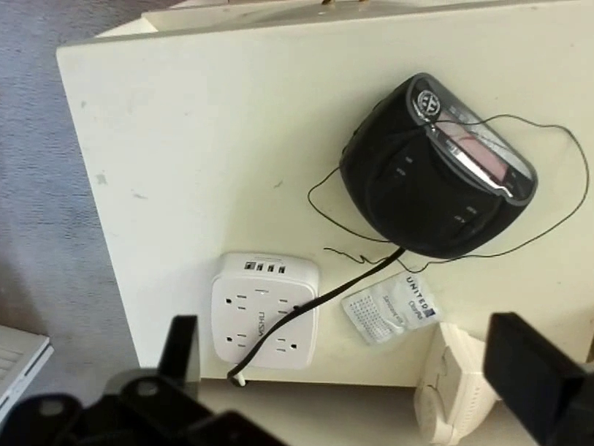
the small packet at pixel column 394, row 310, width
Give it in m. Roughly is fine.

0.08 metres

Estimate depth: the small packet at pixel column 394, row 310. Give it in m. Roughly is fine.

0.51 metres

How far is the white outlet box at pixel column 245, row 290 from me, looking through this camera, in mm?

483 millimetres

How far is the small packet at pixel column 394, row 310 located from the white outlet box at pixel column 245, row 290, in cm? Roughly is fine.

15 centimetres

